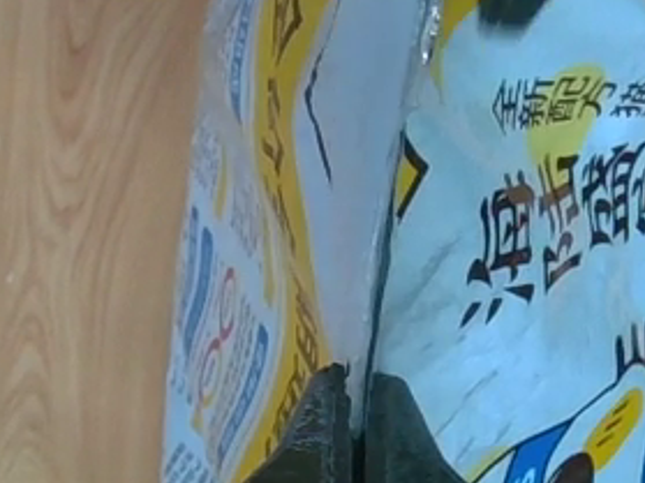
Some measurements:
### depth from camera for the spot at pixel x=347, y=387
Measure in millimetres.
Depth: 129 millimetres.

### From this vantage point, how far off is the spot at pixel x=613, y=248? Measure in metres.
0.209 metres, roughly.

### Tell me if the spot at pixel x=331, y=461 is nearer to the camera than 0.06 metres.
Nope

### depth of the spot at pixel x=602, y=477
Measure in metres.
I'd say 0.226 metres.

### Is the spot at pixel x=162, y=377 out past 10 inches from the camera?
Yep

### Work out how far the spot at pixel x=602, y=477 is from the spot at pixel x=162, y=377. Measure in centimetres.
approx 27.0 centimetres

